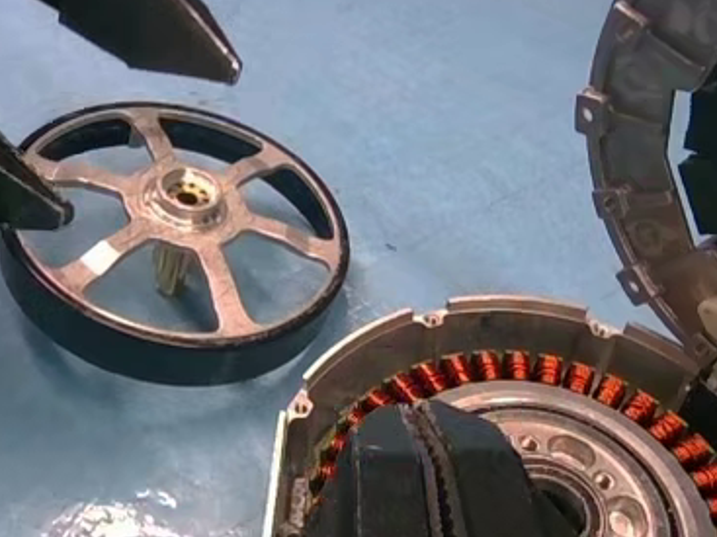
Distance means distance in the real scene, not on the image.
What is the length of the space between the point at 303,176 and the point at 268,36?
0.413ft

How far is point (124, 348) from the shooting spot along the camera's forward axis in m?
0.167

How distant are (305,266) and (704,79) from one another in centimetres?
11.8

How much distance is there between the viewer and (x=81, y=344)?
0.551 ft

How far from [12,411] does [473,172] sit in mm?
157

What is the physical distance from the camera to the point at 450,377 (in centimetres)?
15.7

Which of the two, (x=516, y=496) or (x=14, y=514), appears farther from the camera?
(x=14, y=514)

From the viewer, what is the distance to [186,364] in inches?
6.74

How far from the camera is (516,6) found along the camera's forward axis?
1.158 ft

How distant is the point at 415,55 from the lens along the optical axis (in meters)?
0.315

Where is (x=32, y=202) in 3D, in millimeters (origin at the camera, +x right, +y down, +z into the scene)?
(-63, -13, 148)

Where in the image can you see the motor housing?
(589, 518)

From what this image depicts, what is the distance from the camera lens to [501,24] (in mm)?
340

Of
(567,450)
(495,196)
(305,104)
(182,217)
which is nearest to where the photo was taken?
(567,450)

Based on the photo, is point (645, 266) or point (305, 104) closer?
point (645, 266)

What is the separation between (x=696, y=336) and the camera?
148 mm

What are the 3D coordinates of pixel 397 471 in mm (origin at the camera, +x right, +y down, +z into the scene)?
(4, 21, 79)

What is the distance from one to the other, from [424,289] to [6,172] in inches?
4.50
